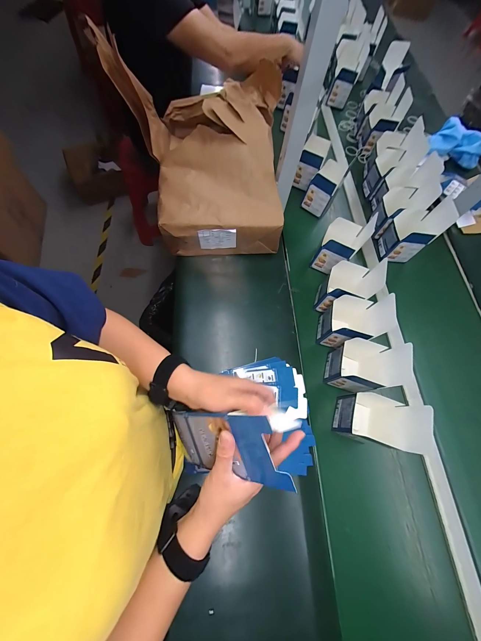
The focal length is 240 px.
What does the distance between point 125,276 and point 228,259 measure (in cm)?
100.2

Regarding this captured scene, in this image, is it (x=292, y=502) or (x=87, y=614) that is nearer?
(x=87, y=614)

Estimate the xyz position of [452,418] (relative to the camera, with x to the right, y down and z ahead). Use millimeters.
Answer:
(543, 250, 620)

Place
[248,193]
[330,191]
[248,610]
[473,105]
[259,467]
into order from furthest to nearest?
1. [473,105]
2. [330,191]
3. [248,193]
4. [248,610]
5. [259,467]

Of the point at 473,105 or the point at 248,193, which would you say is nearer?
the point at 248,193

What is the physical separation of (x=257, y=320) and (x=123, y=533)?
0.49m

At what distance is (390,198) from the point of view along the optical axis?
686 millimetres

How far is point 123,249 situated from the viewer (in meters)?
1.50

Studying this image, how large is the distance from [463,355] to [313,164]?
68.4 centimetres

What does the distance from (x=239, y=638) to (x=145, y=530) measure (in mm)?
405

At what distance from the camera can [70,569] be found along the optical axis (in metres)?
0.16

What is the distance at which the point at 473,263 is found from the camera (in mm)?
724

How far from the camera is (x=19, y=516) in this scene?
14.7 cm

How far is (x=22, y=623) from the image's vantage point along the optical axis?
0.435ft

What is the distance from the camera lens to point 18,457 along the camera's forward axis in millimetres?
154

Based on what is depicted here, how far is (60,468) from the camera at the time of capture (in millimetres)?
171

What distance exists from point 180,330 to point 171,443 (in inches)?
11.55

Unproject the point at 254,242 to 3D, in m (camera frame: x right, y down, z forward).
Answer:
(0.038, -0.210, 0.651)

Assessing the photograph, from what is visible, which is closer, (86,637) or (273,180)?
(86,637)

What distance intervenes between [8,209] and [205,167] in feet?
4.41

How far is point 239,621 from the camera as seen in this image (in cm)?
42.1

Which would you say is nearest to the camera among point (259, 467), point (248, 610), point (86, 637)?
point (86, 637)

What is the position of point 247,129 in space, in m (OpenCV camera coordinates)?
(0.019, -0.520, 0.660)
